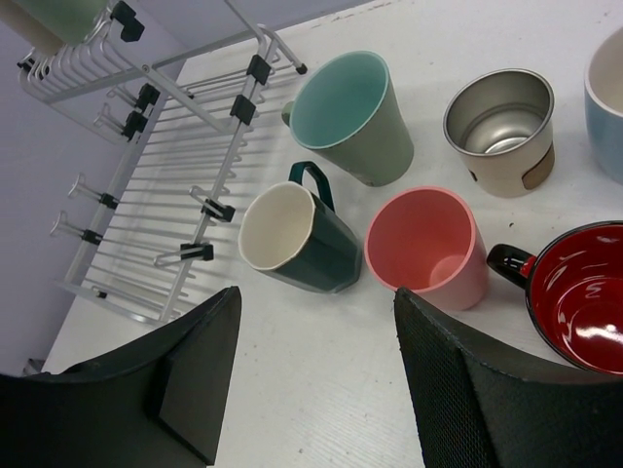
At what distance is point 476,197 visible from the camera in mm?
357

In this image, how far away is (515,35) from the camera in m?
0.400

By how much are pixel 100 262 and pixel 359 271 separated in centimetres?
56.1

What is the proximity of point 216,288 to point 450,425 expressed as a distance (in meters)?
0.458

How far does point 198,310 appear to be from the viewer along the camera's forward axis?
11.5cm

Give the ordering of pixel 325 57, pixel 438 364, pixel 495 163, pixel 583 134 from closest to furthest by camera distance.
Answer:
pixel 438 364, pixel 495 163, pixel 583 134, pixel 325 57

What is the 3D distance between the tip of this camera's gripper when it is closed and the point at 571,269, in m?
0.185

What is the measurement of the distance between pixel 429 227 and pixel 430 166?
11.1 cm

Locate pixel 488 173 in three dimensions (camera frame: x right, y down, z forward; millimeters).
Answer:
(135, -53, 305)

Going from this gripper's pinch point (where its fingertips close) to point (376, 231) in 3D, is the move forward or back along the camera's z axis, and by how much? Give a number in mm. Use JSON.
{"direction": "forward", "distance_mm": 136}

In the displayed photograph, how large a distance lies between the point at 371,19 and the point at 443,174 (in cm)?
29.8

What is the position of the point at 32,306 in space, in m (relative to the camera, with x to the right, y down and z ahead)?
(-0.532, 0.123, 0.702)

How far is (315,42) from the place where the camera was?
0.597 metres

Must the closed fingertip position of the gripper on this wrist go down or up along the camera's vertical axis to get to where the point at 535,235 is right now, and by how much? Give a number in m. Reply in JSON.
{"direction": "up", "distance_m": 0.022}

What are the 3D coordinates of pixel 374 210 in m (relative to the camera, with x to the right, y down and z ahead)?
(0.059, -0.032, 0.415)

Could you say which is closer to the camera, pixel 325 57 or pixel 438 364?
pixel 438 364

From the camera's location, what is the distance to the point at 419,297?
0.126m

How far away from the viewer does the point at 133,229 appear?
27.13 inches

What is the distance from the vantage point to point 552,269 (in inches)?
9.30

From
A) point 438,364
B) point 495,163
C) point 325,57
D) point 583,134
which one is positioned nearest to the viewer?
point 438,364

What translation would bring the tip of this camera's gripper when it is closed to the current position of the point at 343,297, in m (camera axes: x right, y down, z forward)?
(0.026, 0.042, 0.248)

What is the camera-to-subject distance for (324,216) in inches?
12.77

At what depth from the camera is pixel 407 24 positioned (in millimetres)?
497

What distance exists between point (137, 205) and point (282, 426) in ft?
1.719

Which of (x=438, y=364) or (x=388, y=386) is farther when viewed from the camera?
(x=388, y=386)

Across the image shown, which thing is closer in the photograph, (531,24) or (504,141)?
(504,141)

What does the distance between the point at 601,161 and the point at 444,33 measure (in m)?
0.261
